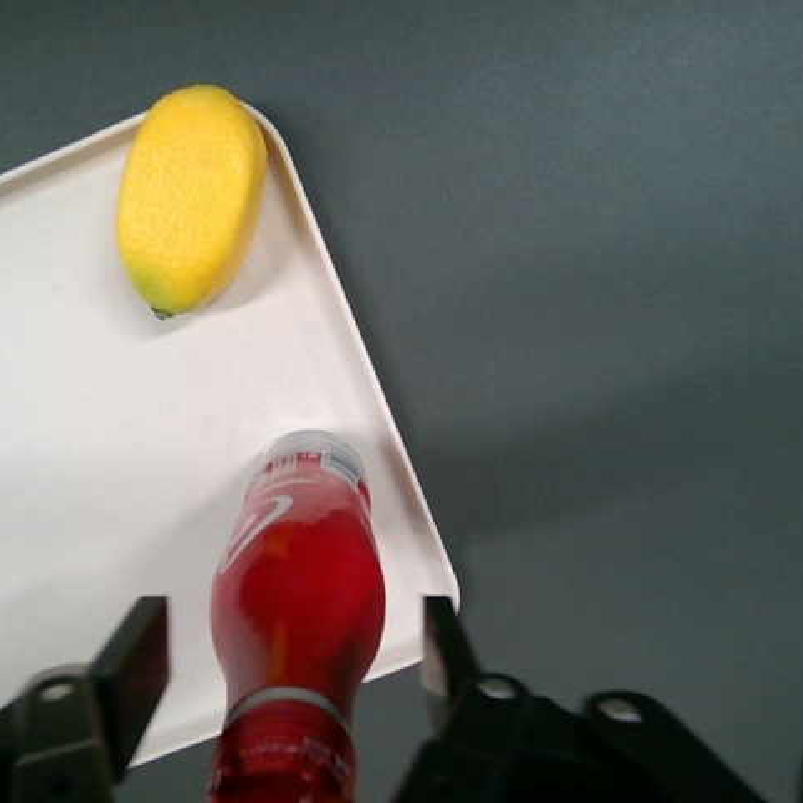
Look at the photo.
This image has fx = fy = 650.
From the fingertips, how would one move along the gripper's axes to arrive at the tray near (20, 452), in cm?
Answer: Left 12.5 cm, up 1.5 cm, forward 12.9 cm.
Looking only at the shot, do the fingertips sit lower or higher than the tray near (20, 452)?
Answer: Lower.
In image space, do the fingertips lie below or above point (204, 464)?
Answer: Below.
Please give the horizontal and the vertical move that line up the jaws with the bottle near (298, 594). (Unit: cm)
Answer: Right 0.3 cm, up 1.0 cm.
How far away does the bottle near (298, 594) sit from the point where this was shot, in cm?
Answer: About 14.8 cm.
